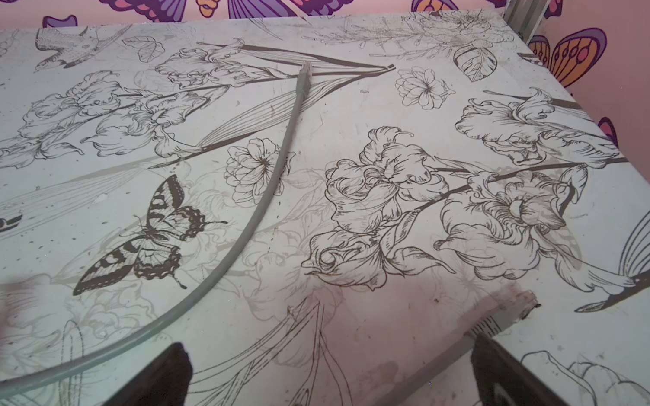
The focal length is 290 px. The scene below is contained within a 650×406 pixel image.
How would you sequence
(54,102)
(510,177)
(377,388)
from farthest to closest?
(54,102)
(510,177)
(377,388)

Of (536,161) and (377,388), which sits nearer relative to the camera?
(377,388)

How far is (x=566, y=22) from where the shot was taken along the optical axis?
33.3 centimetres

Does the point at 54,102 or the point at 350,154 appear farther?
the point at 54,102

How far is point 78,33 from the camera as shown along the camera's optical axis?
0.354 meters

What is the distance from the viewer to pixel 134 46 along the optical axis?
0.336 meters

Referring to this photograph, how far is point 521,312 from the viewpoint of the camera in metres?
0.163

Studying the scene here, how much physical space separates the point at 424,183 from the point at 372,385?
0.432 ft

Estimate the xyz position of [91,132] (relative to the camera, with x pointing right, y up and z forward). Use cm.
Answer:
(-20.3, 5.8, 25.7)

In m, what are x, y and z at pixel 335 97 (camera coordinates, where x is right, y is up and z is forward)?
(0.011, 0.095, 0.277)

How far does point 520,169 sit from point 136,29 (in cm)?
44.5

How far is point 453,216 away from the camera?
202mm

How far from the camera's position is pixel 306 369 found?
0.505 feet

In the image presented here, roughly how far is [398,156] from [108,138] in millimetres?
245

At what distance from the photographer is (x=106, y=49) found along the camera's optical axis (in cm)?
33.4

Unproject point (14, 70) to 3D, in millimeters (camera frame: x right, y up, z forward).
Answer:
(-329, 132, 313)

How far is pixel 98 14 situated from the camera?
0.369 meters

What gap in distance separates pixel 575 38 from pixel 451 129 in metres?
0.223

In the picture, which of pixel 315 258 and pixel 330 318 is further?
pixel 315 258

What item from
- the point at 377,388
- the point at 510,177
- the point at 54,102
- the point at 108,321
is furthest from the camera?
the point at 54,102

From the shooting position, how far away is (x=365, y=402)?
145 mm

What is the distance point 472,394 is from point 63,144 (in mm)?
338

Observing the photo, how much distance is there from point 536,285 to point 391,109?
0.170 meters
